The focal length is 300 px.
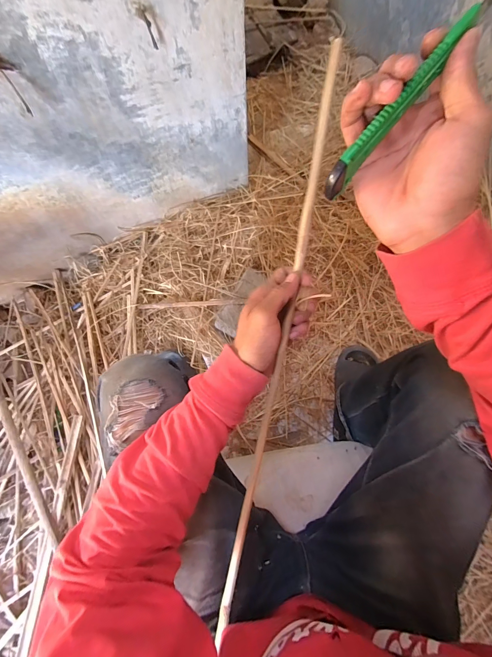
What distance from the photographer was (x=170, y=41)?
0.54 m

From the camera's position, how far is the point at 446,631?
378 mm

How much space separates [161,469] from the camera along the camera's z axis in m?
0.30

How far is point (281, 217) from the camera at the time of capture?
920 mm

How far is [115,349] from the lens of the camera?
89.5cm

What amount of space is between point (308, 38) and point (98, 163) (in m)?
1.23

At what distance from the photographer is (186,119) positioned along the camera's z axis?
68.2 centimetres

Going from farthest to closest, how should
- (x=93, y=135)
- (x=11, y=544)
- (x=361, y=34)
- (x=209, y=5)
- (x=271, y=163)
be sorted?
(x=361, y=34) → (x=271, y=163) → (x=11, y=544) → (x=93, y=135) → (x=209, y=5)

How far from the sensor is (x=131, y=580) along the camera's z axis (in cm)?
28.5

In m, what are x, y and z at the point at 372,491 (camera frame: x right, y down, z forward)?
(0.165, 0.213, 0.396)

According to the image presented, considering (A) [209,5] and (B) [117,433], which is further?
(A) [209,5]

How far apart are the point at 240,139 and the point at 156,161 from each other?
237 millimetres

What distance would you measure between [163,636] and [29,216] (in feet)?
2.75

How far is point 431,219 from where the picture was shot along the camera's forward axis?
0.691ft

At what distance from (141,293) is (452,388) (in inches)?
32.08

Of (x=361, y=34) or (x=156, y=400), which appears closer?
(x=156, y=400)

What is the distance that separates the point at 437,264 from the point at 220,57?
25.78 inches

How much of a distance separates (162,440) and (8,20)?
0.63 metres

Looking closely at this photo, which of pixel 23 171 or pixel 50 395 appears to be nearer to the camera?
pixel 23 171

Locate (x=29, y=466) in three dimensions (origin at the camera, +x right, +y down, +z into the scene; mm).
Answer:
(-561, 355, 787)

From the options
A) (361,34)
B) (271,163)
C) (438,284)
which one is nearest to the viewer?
(438,284)

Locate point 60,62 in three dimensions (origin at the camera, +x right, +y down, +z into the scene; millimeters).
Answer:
(-313, -447, 495)

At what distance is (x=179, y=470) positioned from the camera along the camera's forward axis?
0.995ft
